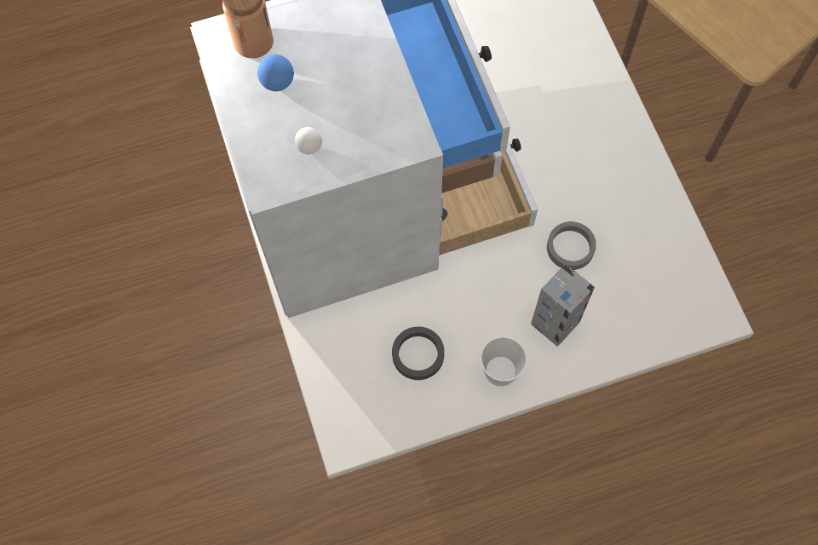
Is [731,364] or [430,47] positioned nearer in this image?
[430,47]

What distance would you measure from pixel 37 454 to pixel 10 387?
0.214 m

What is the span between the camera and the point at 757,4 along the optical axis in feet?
9.430

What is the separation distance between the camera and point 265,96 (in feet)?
5.649

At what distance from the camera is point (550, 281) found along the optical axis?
1.908 meters

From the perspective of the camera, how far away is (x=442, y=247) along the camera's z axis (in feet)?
6.867

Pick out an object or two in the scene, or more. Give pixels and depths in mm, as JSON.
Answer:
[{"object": "cup", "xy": [503, 360], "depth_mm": 2053}, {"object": "box", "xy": [561, 304], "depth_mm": 1891}]

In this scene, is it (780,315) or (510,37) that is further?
(780,315)

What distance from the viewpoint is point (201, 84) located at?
3.333 metres

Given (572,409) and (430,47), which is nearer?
(430,47)

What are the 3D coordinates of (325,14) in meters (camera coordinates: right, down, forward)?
(-0.140, -0.432, 1.780)

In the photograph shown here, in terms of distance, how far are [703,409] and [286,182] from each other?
169.7cm

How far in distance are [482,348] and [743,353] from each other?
1.291 metres

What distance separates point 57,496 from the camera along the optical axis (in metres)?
2.862

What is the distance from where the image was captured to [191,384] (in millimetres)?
2973

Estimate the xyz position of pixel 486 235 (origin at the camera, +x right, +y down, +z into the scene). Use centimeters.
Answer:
(15.3, -7.4, 211.3)

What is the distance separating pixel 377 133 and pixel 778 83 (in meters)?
2.048

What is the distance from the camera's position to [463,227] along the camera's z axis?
2.144 metres
